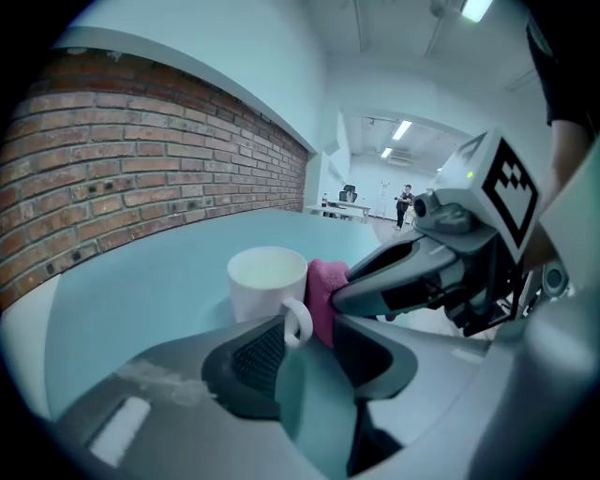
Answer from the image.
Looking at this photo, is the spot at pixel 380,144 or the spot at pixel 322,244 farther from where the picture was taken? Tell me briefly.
It's the spot at pixel 380,144.
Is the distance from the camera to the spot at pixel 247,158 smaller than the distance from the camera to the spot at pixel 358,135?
Yes.
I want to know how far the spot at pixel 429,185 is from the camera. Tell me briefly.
It's about 3.967 m away.
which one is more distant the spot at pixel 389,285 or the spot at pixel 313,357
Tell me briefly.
The spot at pixel 313,357 is the more distant one.
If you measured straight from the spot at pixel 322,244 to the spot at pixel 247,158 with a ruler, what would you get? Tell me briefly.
Just about 0.742 m.
